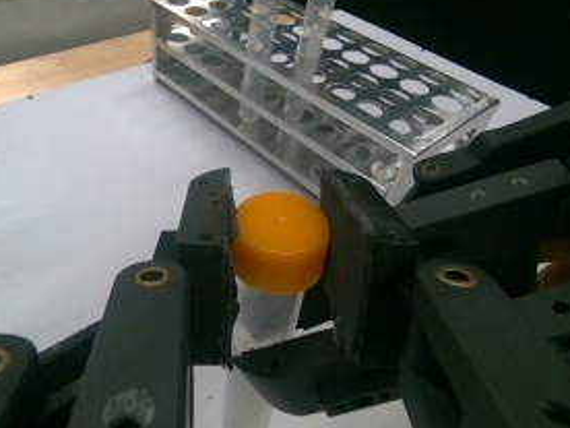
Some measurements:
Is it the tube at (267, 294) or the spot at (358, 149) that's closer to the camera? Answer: the tube at (267, 294)
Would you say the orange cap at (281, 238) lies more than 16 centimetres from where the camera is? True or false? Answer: false
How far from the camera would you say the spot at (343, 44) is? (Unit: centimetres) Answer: around 32.1 centimetres
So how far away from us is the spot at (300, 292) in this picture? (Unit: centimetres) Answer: around 10.0 centimetres
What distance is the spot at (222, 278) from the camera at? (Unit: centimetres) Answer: around 7.5 centimetres
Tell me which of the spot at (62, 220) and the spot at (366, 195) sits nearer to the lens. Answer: the spot at (366, 195)
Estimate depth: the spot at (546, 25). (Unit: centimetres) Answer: around 93.4 centimetres
